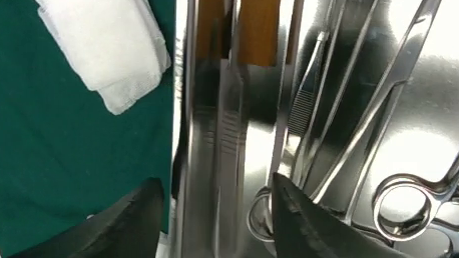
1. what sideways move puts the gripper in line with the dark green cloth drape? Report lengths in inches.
left by 5.0
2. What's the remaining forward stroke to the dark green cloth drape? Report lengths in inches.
2.7
